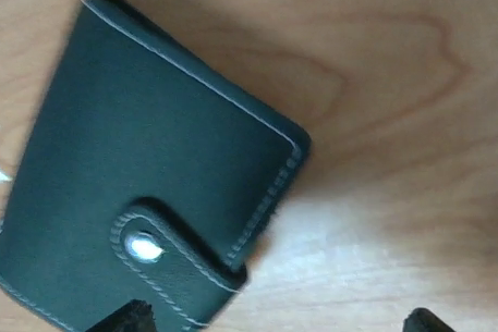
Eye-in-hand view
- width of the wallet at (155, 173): 2.9 inches
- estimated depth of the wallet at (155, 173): 4.5 inches
